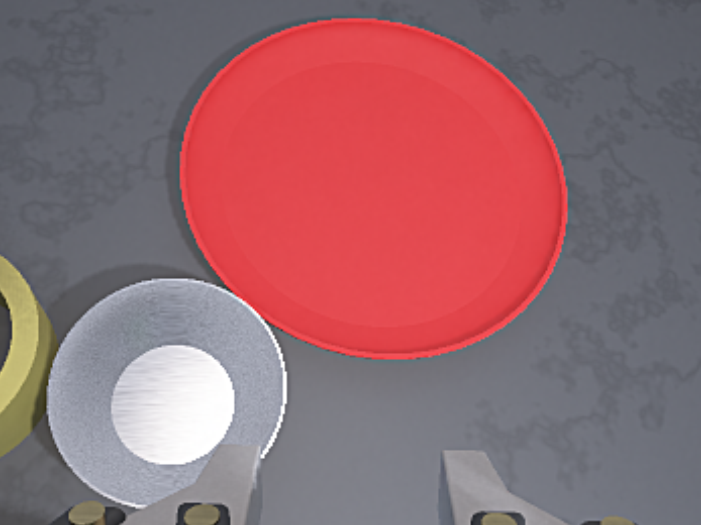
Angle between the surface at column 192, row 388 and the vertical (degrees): 90
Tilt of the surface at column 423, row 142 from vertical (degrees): 90
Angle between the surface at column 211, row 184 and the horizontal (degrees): 22
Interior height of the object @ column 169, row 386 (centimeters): 3.1
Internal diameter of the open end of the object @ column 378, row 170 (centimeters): 21.2
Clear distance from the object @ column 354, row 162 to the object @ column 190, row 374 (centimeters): 1.1
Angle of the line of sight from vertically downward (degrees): 26
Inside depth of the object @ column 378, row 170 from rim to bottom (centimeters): 1.5
